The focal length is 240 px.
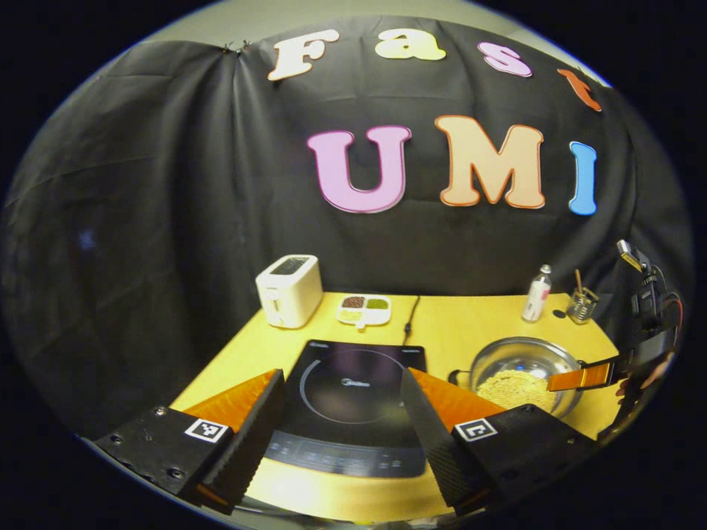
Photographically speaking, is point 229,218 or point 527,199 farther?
point 229,218

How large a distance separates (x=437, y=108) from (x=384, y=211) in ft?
1.32

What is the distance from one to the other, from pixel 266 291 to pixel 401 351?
1.223ft

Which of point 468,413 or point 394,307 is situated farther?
point 394,307

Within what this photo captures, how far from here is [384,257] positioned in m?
0.73

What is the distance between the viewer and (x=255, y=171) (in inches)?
28.20

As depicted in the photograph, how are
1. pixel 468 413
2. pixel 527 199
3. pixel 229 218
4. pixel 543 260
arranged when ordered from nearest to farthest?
pixel 468 413, pixel 527 199, pixel 543 260, pixel 229 218

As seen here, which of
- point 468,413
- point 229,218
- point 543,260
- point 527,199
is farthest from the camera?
point 229,218

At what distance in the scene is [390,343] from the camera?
55.5 centimetres

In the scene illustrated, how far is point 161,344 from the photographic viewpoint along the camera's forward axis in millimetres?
469

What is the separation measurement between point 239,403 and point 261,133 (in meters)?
0.87

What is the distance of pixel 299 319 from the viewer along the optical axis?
0.61 metres

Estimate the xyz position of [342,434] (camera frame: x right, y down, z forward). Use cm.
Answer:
(-1.4, 30.1, 27.8)

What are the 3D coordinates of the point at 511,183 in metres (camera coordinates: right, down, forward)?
(0.456, -0.266, 0.528)

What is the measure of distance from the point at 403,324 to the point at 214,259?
649mm

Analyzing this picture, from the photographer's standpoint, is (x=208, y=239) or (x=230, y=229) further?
(x=230, y=229)

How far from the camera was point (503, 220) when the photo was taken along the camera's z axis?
0.59 meters

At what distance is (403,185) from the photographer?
0.62 m

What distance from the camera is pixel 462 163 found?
543 mm

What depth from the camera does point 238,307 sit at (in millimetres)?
818

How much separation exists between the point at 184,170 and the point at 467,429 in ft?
2.69

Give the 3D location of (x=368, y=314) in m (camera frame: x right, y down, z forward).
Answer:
(0.045, 0.165, 0.672)

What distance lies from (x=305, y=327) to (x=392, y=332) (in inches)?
9.50
